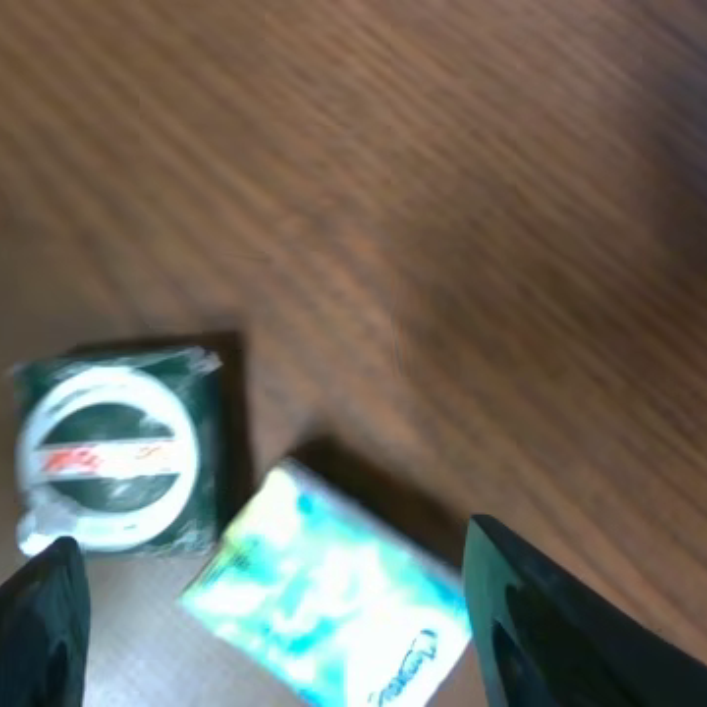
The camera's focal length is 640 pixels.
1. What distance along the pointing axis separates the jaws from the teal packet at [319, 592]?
64 millimetres
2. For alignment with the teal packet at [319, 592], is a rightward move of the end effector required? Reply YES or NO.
YES
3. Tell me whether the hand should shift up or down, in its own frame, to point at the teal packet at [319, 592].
down
